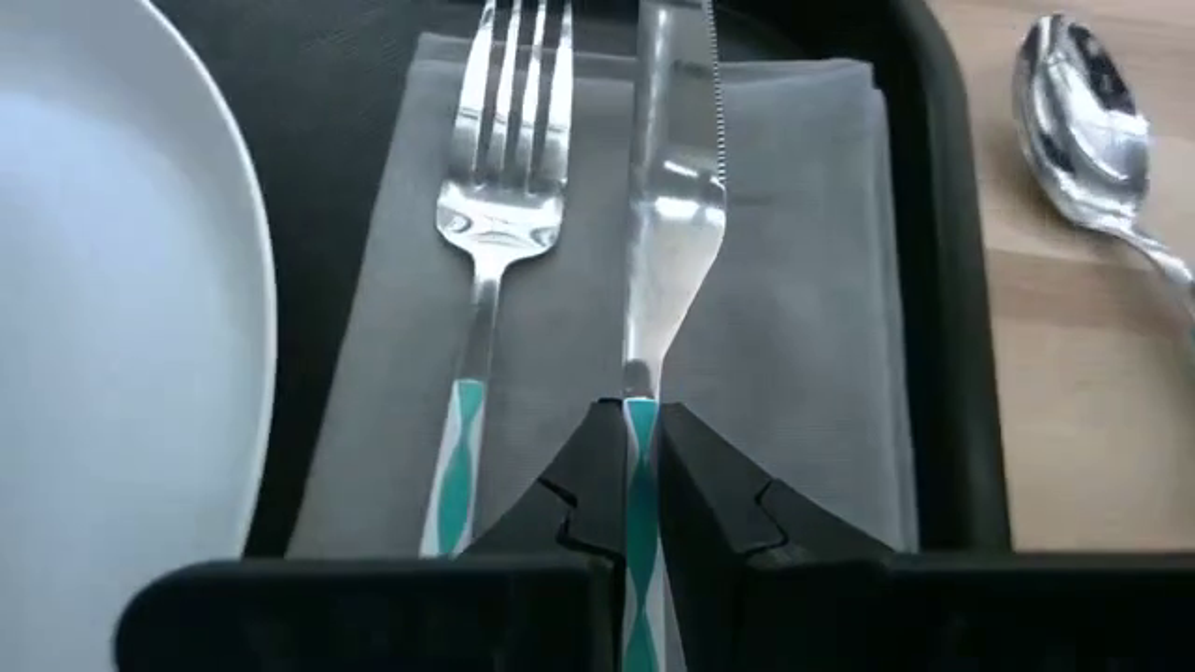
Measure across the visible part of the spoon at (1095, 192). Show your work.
True size ~ 2.6 cm
Opposite edges: (1061, 212), (1149, 163)
Size in the image = sqrt((1149 - 1061)**2 + (212 - 163)**2) = 101 px
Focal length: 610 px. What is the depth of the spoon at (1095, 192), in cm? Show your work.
Distance = focal length * true size / size in the image = 610 * 2.6 / 101 = 15.7 cm
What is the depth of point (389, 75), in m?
0.168
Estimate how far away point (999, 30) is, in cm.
17.8
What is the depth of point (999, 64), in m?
0.174
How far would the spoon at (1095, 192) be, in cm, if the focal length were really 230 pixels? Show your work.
Distance = focal length * true size / size in the image = 230 * 2.6 / 101 = 5.9 cm
